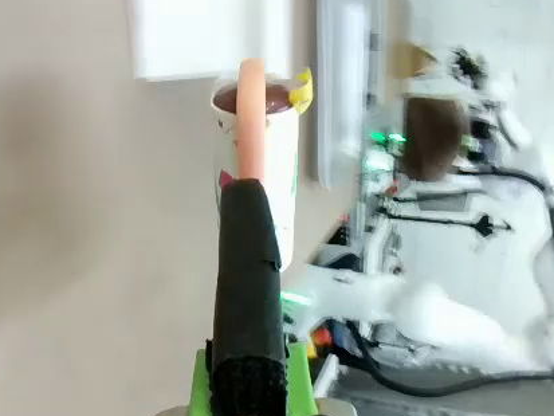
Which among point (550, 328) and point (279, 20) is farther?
point (550, 328)

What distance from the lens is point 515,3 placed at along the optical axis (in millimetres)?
3497

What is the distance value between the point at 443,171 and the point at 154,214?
1.925ft

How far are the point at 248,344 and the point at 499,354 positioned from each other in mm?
1064

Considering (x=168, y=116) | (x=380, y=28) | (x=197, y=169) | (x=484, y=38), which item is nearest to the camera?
(x=168, y=116)

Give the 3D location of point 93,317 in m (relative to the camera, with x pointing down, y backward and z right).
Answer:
(0.079, -0.333, -0.136)

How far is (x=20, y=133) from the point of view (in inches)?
9.95

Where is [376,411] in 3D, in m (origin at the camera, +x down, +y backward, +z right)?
(1.696, -3.776, 0.858)

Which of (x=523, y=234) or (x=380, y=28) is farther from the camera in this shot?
(x=523, y=234)

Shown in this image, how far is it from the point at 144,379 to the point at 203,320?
114 millimetres

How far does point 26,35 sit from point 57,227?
0.123m

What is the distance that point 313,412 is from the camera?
115mm

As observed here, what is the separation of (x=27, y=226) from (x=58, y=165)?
0.145 ft

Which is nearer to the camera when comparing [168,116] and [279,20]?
[279,20]

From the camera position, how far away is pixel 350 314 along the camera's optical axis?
1083 millimetres

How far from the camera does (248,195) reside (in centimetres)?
18.5

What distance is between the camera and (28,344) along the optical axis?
0.273m

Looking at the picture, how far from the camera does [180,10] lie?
0.342 m

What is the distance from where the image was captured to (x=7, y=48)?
0.233 metres

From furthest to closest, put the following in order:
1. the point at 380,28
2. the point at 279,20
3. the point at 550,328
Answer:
the point at 380,28 → the point at 550,328 → the point at 279,20

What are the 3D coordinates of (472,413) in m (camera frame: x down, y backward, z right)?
(1.769, -3.760, 1.754)

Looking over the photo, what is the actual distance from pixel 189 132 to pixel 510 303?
4.270 m

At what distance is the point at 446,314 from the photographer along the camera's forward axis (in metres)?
1.013
